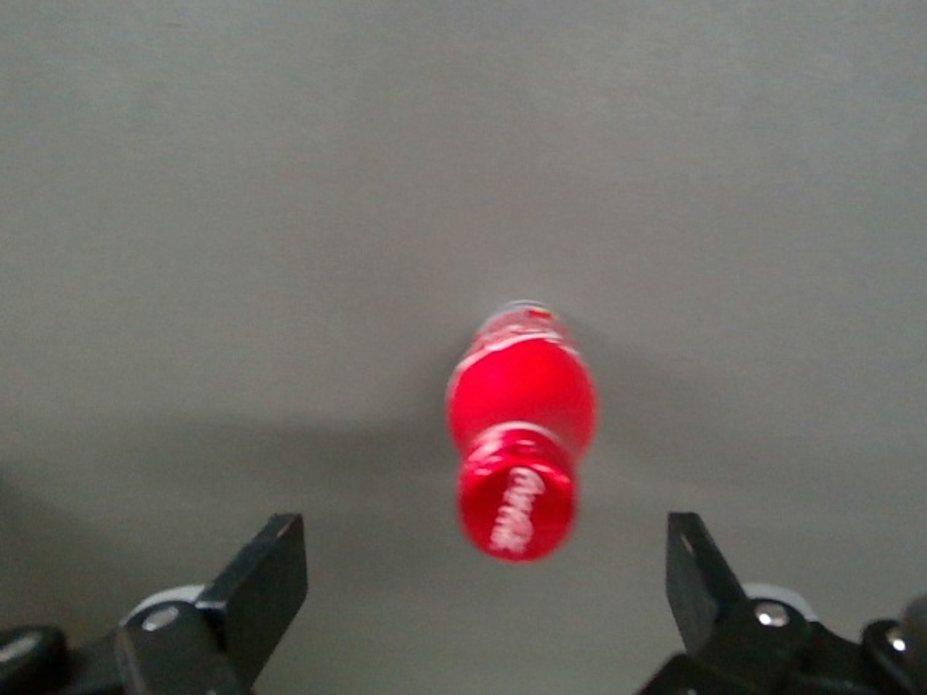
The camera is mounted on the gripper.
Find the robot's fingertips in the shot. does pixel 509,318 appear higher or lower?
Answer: higher
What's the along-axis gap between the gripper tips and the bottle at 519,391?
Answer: approximately 1.0 inches
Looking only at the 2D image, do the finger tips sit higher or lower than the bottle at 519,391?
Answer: lower
